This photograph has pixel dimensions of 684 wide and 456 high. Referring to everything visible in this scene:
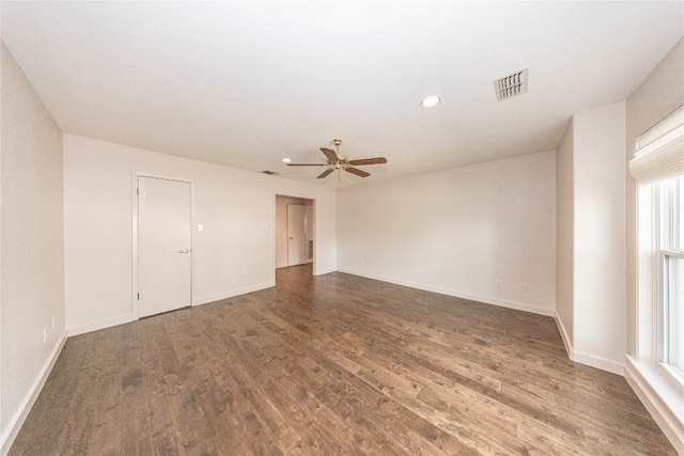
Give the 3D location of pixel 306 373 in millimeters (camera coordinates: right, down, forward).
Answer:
(-335, 1360, 2027)

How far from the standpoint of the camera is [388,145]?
3047mm

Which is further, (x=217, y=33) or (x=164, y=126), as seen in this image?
(x=164, y=126)

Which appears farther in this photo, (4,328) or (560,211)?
(560,211)

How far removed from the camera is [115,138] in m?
2.83

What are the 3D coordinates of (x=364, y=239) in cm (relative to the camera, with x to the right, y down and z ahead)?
(61, 31, 573)

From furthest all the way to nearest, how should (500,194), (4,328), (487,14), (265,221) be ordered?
(265,221)
(500,194)
(4,328)
(487,14)

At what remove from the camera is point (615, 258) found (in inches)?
78.9

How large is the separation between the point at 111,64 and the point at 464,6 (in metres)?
2.28

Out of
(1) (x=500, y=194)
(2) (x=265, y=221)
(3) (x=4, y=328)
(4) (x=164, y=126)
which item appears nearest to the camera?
(3) (x=4, y=328)

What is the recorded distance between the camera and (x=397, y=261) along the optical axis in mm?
5070

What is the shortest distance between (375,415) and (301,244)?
6238 millimetres

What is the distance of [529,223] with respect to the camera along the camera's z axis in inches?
135

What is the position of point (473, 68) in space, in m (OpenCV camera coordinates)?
(0.94, -1.14, 1.55)

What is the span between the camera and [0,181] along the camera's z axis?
54.4 inches

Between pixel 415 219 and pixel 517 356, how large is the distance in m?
2.91

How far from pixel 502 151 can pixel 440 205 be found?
4.51 feet

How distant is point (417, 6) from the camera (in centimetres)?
111

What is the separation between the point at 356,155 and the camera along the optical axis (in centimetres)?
343

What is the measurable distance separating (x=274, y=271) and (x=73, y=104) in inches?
146

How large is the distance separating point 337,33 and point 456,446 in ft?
8.56

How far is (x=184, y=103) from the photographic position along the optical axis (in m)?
2.00

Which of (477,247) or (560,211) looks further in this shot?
(477,247)
